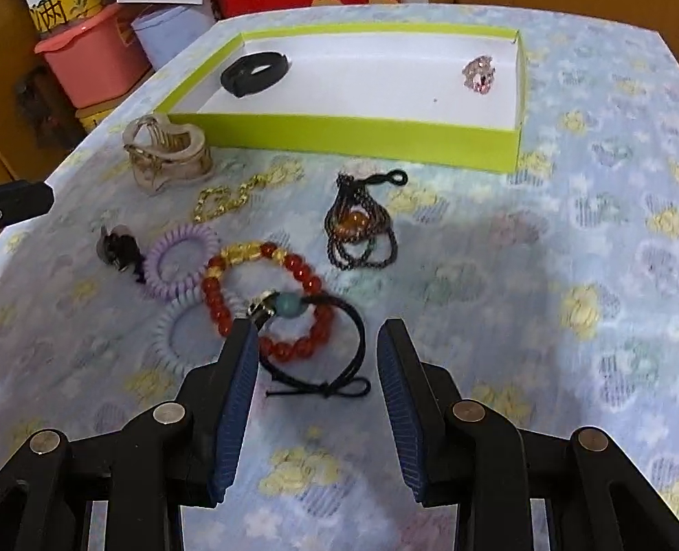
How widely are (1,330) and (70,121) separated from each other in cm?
84.4

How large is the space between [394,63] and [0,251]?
0.397 meters

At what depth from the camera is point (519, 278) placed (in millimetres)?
196

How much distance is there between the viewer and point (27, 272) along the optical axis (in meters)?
0.266

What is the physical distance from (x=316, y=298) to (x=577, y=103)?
24.8 centimetres

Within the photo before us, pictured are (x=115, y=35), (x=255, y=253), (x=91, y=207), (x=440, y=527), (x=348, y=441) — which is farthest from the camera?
(x=115, y=35)

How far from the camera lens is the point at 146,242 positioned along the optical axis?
0.260 meters

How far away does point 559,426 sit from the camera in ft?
0.497

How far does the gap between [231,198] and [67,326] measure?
0.140 m

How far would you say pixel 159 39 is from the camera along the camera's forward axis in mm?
740

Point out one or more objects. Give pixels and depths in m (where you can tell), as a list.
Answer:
- green-rimmed tray [352, 137]: 0.257 m
- desk [627, 246]: 0.191 m
- black band [255, 73]

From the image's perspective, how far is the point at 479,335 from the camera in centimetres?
18.4

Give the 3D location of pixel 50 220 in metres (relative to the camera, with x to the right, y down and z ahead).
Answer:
(-0.249, -0.041, 0.301)

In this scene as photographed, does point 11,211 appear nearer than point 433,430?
No

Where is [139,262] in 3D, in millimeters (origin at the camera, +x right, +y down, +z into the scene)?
(-123, -6, 240)

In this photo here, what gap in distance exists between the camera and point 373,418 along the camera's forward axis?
0.172 metres

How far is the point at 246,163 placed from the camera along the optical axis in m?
0.289
